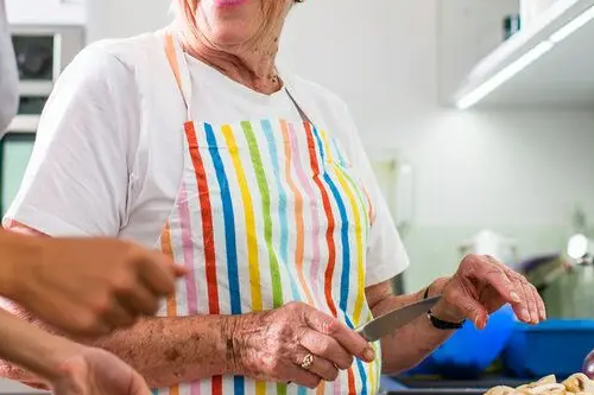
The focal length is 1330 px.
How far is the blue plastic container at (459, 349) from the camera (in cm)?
241.2
